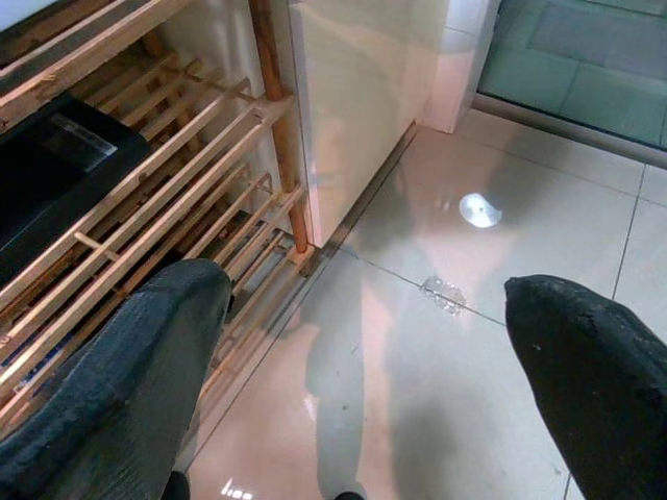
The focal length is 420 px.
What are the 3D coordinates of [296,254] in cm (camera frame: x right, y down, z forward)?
(-7.4, 1.7, 85.6)

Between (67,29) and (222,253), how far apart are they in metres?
0.36

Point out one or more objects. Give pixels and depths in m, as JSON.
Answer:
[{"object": "wooden slatted rack", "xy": [136, 219], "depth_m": 0.421}]

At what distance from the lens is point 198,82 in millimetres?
531

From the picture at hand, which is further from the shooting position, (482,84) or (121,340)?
(482,84)

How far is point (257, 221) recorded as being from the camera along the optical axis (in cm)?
67.2

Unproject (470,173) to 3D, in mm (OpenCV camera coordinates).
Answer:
(324, -172, 993)

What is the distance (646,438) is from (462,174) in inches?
38.81

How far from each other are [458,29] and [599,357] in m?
0.97

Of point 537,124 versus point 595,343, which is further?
point 537,124

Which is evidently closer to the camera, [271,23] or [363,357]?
[271,23]

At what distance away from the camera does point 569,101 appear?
107.9 centimetres

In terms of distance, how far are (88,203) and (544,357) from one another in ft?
1.36

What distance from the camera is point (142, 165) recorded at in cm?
41.7

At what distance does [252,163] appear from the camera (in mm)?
655

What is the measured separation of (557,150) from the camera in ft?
3.34

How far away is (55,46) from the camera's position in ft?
0.94

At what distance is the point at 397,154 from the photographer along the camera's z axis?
1015 mm
